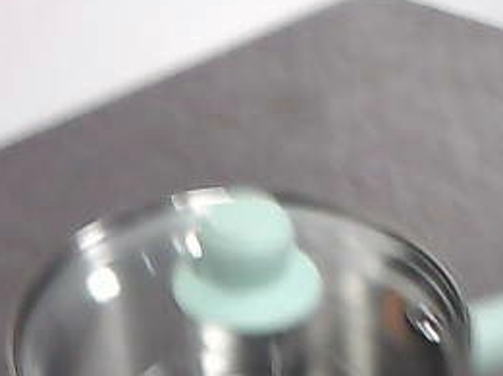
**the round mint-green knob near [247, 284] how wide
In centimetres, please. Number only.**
4.2

